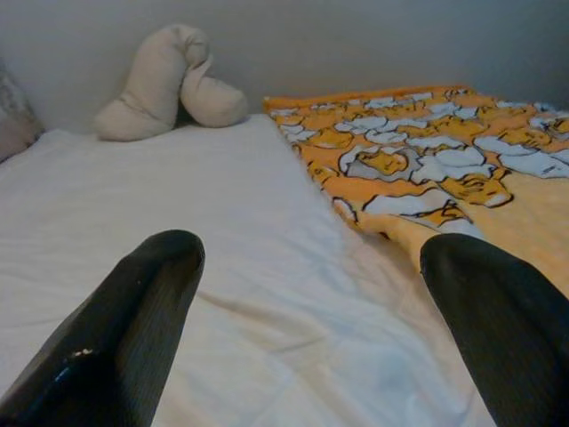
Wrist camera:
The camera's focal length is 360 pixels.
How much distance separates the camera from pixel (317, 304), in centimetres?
40.4

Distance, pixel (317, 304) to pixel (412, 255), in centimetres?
11.6

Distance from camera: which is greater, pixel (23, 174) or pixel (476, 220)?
pixel (23, 174)

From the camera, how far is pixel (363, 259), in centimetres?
47.4

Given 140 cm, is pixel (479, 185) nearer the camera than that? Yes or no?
yes

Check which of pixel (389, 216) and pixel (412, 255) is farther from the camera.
pixel (389, 216)

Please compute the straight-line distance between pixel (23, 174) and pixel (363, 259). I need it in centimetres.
84.9

